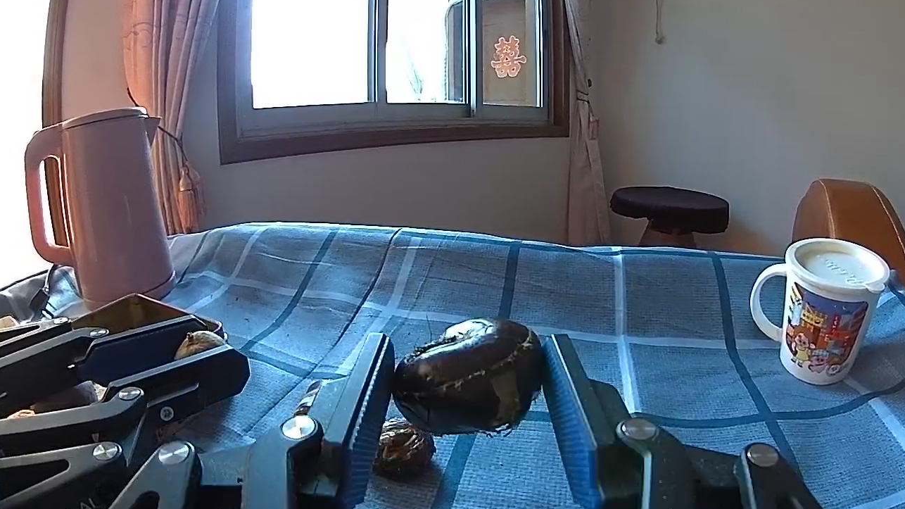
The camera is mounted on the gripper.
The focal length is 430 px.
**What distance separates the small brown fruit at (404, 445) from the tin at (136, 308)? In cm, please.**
29.9 centimeters.

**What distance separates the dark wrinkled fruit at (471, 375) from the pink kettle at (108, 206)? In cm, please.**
48.6 centimeters.

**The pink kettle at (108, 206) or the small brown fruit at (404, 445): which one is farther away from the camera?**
The pink kettle.

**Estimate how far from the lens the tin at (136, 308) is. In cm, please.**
31.6 centimeters.

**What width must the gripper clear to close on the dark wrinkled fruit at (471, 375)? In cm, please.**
3.9 centimeters.

